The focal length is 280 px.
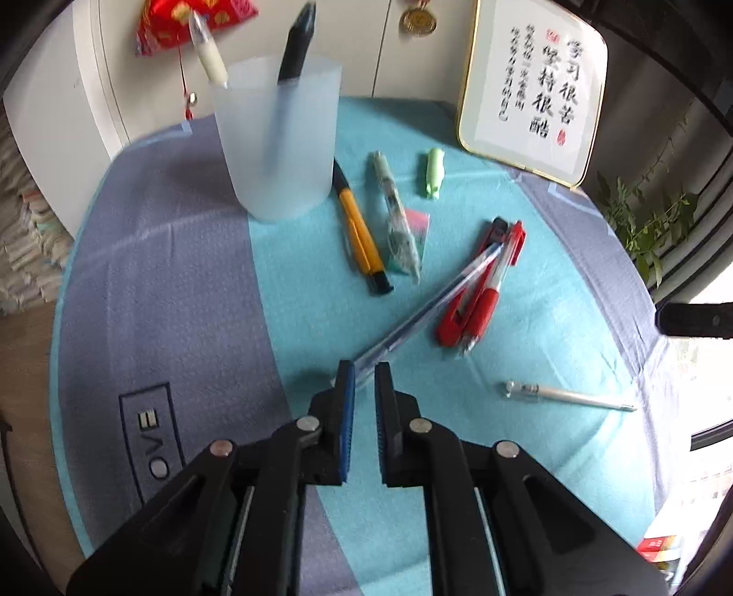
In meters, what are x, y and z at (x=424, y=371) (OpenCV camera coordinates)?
(0.030, 0.038, 0.143)

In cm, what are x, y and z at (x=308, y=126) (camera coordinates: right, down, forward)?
(-3.1, -9.1, 12.6)

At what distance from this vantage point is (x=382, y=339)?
0.15 metres

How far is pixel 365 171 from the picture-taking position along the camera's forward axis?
213mm

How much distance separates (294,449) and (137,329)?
0.436 feet

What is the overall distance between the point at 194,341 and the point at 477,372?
158 mm

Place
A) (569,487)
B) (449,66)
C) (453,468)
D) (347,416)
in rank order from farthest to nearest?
(449,66) > (569,487) > (347,416) > (453,468)

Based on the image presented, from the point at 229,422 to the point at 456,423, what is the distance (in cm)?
11.5

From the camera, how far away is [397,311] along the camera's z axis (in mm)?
158

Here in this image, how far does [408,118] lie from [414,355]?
0.901ft

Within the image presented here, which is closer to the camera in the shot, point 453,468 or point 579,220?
point 453,468

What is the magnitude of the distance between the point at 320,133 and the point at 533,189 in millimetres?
233

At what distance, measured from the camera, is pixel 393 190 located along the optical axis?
0.622ft

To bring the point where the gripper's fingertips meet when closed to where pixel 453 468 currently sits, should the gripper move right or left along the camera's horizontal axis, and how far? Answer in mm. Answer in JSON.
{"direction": "right", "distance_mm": 22}

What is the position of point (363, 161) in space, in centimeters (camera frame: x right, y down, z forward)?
(-0.4, -11.7, 21.9)

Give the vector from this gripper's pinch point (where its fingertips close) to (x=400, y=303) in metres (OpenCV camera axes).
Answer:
(0.019, -0.032, 0.030)

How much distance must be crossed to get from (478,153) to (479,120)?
0.125 ft

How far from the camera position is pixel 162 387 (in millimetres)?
115

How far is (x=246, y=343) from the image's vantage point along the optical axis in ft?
0.45

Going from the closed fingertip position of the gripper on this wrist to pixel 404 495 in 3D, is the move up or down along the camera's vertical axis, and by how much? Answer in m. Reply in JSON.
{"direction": "down", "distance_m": 0.060}

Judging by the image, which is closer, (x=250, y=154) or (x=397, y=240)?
(x=250, y=154)

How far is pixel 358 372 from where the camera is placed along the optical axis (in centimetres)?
13.8

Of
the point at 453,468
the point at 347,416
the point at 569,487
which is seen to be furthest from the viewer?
the point at 569,487

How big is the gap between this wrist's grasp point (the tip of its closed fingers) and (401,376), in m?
0.02

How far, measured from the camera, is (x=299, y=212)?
0.18 metres

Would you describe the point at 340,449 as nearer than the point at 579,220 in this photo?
Yes

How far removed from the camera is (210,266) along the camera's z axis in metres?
0.15
